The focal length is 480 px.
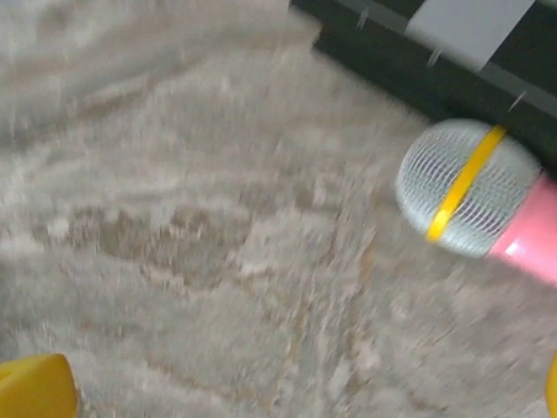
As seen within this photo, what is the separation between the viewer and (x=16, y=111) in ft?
1.130

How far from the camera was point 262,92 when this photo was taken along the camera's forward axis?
0.275 meters

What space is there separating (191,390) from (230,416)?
25mm

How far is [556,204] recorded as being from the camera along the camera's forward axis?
0.172m

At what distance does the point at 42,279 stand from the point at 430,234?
9.15 inches

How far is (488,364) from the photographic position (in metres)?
0.201

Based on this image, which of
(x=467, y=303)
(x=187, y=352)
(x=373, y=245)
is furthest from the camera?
(x=187, y=352)

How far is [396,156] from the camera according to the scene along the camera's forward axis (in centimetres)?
23.8

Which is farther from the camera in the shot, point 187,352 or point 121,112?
point 121,112

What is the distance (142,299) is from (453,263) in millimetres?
166

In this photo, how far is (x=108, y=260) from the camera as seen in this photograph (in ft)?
0.934

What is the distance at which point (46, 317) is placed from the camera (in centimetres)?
29.0

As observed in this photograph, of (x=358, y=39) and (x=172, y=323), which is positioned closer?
(x=358, y=39)

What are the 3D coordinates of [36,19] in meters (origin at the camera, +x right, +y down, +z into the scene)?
(-0.180, -0.142, 0.362)

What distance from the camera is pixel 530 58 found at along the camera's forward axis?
18.4 centimetres

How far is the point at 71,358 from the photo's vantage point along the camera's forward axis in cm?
27.7

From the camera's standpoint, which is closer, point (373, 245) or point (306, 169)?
point (373, 245)

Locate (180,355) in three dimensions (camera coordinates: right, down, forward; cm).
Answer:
(-5.1, 7.6, 25.4)

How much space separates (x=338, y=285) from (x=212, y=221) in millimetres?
80

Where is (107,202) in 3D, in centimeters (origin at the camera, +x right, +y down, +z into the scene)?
(-10.3, -0.4, 29.5)

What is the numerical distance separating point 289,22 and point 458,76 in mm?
123

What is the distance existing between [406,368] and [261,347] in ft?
0.231

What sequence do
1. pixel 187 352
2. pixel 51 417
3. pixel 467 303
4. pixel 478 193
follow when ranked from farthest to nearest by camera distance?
pixel 187 352 > pixel 467 303 > pixel 478 193 > pixel 51 417
